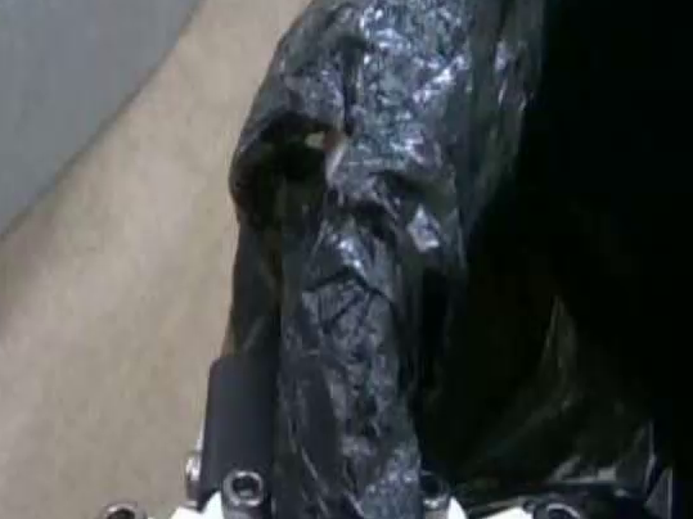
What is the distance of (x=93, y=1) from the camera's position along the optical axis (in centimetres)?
62.4

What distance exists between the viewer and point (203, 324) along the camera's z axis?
1.933 ft

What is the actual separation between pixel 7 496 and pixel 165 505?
0.420ft

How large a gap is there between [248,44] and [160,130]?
0.587 feet

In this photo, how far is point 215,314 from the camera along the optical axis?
0.599m

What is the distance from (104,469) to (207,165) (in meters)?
0.307

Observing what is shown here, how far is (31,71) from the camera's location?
0.560 meters

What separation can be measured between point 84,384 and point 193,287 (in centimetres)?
13.2

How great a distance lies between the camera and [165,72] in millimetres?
782

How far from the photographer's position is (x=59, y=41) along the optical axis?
0.589 meters

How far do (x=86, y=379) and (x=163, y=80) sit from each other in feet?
1.140

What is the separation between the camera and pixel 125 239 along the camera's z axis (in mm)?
628

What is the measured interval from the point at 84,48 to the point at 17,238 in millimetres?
162

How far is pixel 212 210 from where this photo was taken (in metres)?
0.673

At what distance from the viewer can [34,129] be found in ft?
1.935

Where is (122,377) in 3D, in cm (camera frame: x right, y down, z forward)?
(-20.1, 7.9, 54.1)

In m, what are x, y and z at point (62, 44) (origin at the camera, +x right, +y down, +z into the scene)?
(-0.277, -0.159, 0.593)

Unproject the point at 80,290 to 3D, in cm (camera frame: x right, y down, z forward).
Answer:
(-25.9, 2.2, 58.3)
